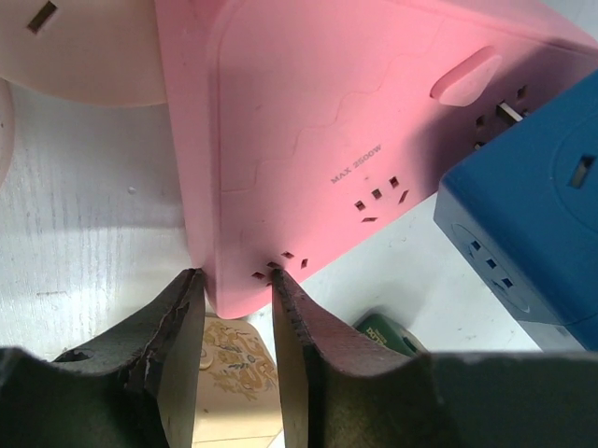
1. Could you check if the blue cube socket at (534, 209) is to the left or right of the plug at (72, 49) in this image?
Right.
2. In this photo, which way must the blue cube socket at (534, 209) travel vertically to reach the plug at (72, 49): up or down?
Up.
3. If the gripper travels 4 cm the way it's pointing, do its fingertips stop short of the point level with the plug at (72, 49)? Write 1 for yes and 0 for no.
0
